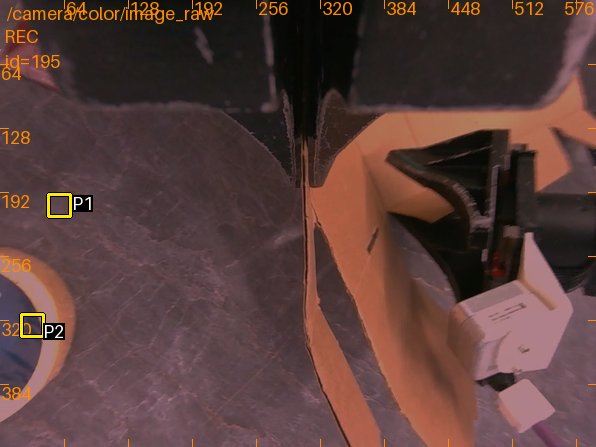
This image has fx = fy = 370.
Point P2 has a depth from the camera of 21 centimetres.
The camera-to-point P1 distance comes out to 25 centimetres.
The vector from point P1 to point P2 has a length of 8 centimetres.
